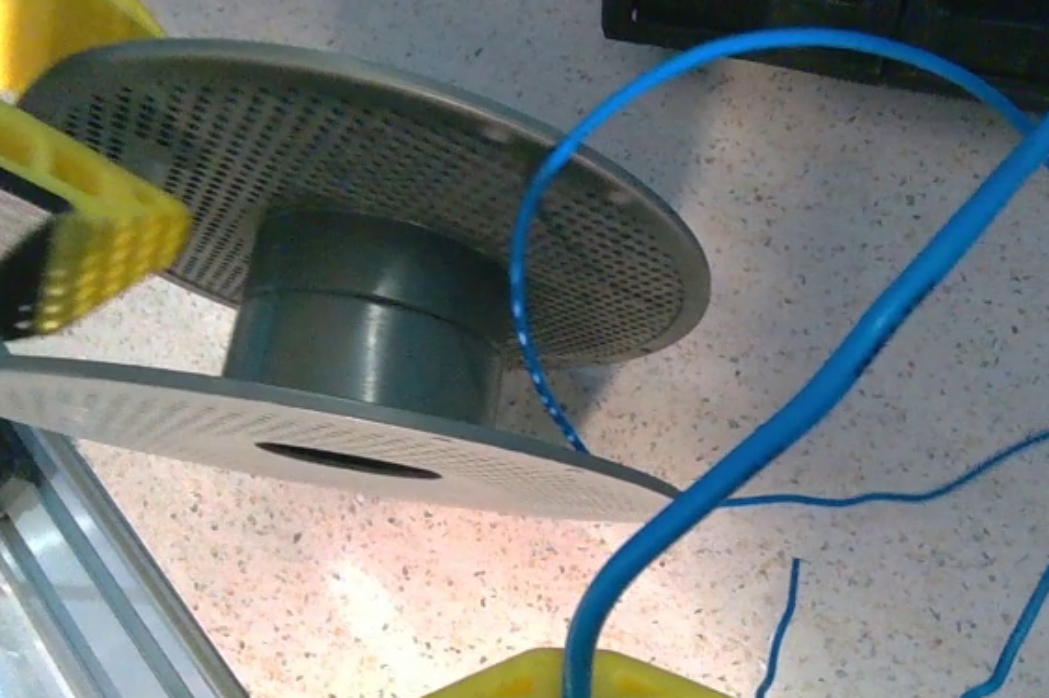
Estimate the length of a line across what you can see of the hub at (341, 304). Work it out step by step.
Real span ≈ 7.2 cm
Edges: (247, 287), (507, 335)
Span in pixels = √((507 − 247)² + (335 − 287)²) = 264 px
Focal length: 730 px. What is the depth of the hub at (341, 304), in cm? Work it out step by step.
Depth = focal length × real span / span in pixels = 730 × 7.2 / 264 = 19.9 cm
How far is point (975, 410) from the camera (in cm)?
26.3
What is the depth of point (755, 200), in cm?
30.7
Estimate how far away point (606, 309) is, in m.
0.223
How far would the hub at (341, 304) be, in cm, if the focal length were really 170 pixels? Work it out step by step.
Depth = focal length × real span / span in pixels = 170 × 7.2 / 264 = 4.6 cm
